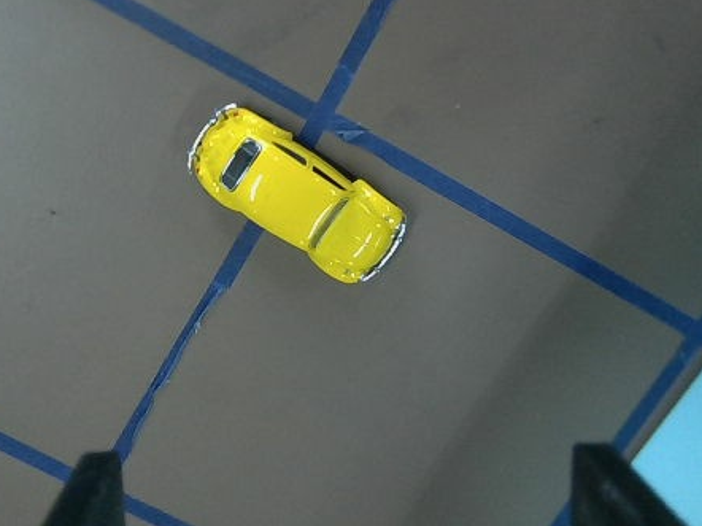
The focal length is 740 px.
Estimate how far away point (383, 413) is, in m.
0.407
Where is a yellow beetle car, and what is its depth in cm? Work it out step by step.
Pixel: (246, 161)
Endpoints: (200, 132), (390, 256)
Size in pixels = √((390 - 200)² + (256 - 132)²) = 227 px
Actual size ≈ 11.4 cm
Depth = focal length × actual size / size in pixels = 740 × 11.4 / 227 = 37.2 cm
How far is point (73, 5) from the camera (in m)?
0.358
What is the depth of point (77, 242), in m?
0.382
